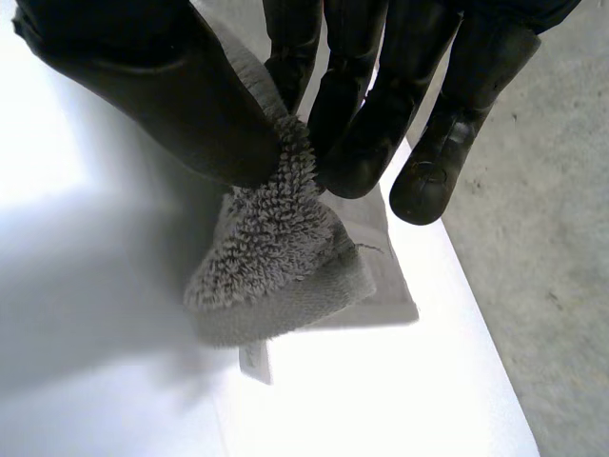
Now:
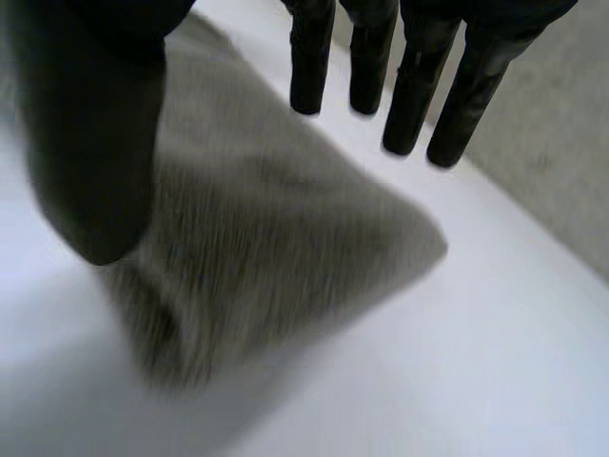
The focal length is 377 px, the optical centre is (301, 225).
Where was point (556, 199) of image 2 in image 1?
[472, 222]
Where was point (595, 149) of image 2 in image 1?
[520, 189]
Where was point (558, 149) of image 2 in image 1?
[491, 179]
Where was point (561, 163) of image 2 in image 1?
[489, 192]
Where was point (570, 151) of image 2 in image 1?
[500, 184]
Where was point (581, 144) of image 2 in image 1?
[512, 181]
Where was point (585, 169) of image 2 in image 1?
[505, 205]
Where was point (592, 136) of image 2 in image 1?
[522, 177]
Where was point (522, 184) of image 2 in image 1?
[451, 198]
